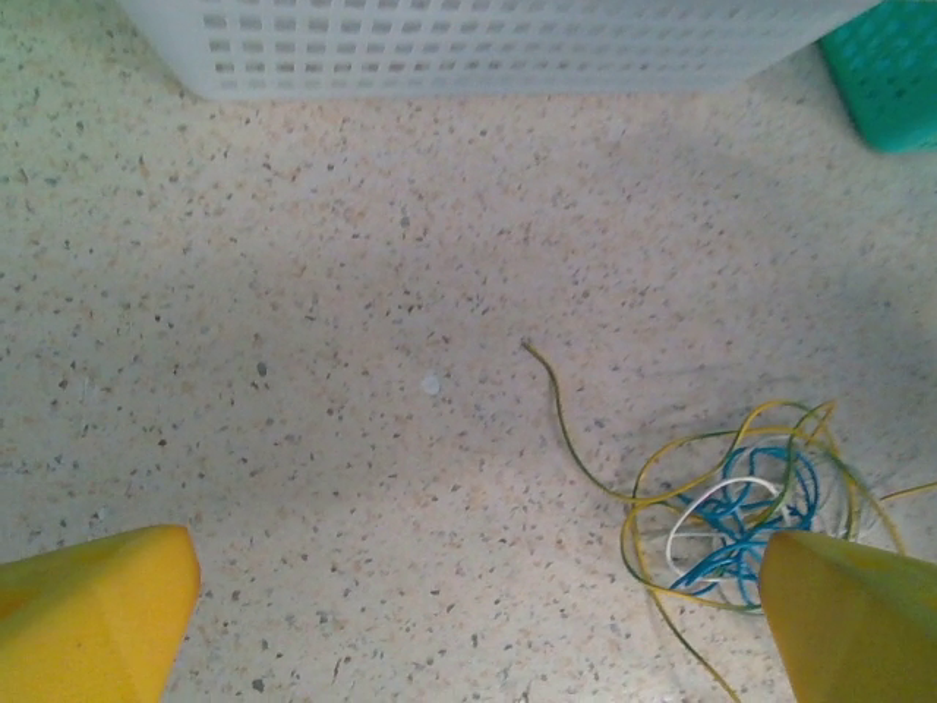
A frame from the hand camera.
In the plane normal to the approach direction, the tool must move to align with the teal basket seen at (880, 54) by 0.22 metres to the right and 0.08 metres up.
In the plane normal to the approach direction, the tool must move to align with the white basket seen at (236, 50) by 0.08 metres to the left and 0.08 metres up.
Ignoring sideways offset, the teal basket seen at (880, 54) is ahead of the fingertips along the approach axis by 0.28 metres.
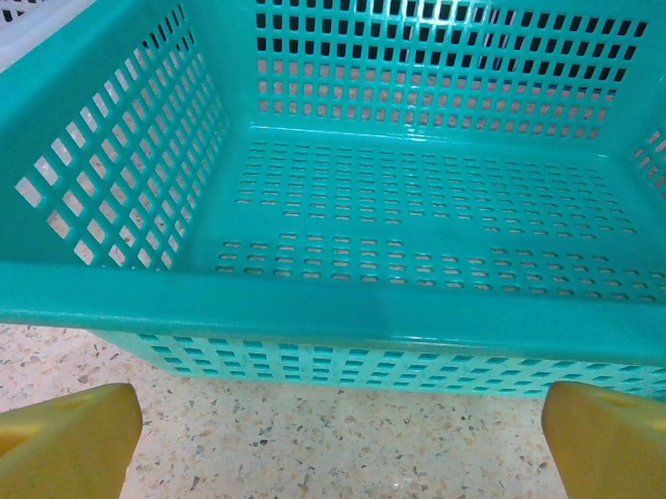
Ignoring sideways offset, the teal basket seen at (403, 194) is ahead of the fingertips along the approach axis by 0.18 metres.
